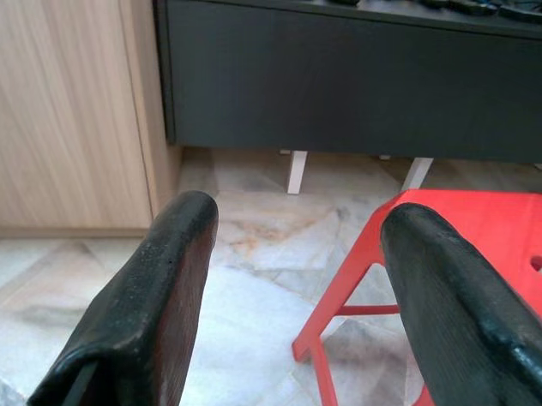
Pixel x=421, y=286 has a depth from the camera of 80 mm.
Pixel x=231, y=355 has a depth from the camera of 728 mm.
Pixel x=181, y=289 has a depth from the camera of 68 mm.
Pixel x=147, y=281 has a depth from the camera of 62 mm.
